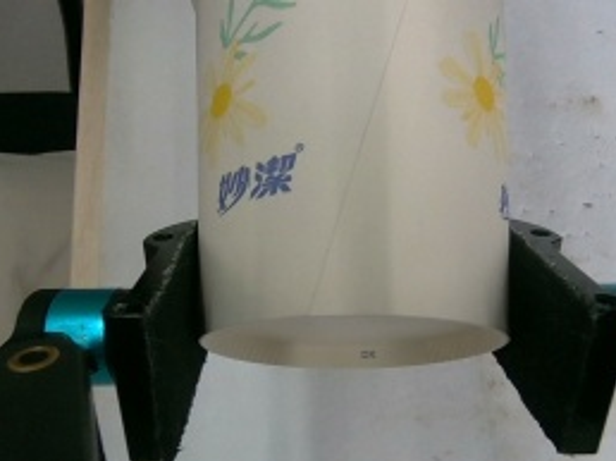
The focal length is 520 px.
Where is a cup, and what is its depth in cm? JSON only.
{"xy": [349, 180], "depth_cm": 6.9}
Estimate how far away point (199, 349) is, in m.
0.096
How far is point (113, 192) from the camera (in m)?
0.210
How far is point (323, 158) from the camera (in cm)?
7.0
